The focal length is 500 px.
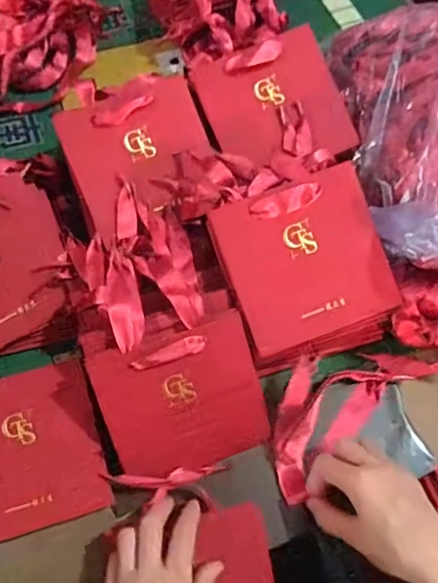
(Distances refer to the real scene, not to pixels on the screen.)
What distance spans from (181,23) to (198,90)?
0.185 metres

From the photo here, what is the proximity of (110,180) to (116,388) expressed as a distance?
0.671ft

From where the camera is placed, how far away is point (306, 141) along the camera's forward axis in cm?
52.1

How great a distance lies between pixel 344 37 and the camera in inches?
23.02

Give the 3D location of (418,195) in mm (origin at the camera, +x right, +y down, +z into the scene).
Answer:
(182, -88, 467)

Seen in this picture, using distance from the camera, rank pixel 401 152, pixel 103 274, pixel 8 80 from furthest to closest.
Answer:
pixel 8 80 → pixel 401 152 → pixel 103 274

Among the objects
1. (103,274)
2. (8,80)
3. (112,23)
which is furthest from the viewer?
(112,23)

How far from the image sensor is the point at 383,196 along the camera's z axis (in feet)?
1.649

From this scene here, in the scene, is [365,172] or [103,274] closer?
[103,274]

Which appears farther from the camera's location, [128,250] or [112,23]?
[112,23]

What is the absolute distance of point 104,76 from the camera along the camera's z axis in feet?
2.156

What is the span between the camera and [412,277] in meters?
0.463

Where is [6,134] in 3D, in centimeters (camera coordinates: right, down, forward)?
(-26.5, -19.6, 61.9)

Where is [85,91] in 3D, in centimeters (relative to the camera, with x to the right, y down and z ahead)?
(-13.2, -19.7, 49.2)

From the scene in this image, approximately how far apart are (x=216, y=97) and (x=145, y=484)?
39.3 cm

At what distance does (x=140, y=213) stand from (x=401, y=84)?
0.970 feet

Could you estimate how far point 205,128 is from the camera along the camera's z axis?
520 mm

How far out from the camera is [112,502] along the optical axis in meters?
0.438

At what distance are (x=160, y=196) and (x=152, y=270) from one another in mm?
92

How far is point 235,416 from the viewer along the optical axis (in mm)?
455

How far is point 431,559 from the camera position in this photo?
362 mm

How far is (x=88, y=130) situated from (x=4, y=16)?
0.260m
